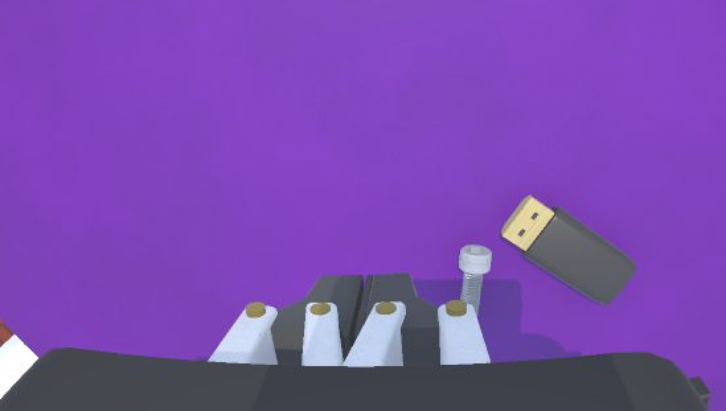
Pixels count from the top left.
Input: What's the straight distance from the plug located at column 569, row 250 over to the bolt located at column 474, row 271 (cm)? Answer in a sentence.
Output: A string stretched from the plug located at column 569, row 250 to the bolt located at column 474, row 271 would measure 2.9 cm.
Input: How far from the camera would you say pixel column 8, row 15 is (cm)? Tell me briefly.
Output: The camera depth at pixel column 8, row 15 is 14.4 cm.
Input: Compute the depth of the plug located at column 569, row 250 in camera coordinates. Answer in cm. Answer in a sentence.
Output: The distance between the lens and the plug located at column 569, row 250 is 14.4 cm.
Input: distance between pixel column 590, row 202 and pixel column 308, row 122 (cm)? Answer in a sentence.
Output: A straight line from pixel column 590, row 202 to pixel column 308, row 122 would be 8.6 cm long.
Input: Estimate the distance from the camera to the bolt located at column 474, row 271. Answer in cm. Answer in a sentence.
Output: By my estimate, the bolt located at column 474, row 271 is 14.6 cm from the camera.
Input: Is pixel column 308, row 122 more remote from the camera than pixel column 172, row 348? Return a boolean.
Output: false
Input: What distance separates pixel column 590, row 202 from the camera (cm)? Answer in a sentence.
Output: From where the picture was taken, pixel column 590, row 202 is about 14.6 cm away.
Input: Which of pixel column 382, row 99 and pixel column 144, row 332 is the camera farther from? Answer in a sentence.
Output: Of pixel column 382, row 99 and pixel column 144, row 332, the one with the larger depth is pixel column 144, row 332.
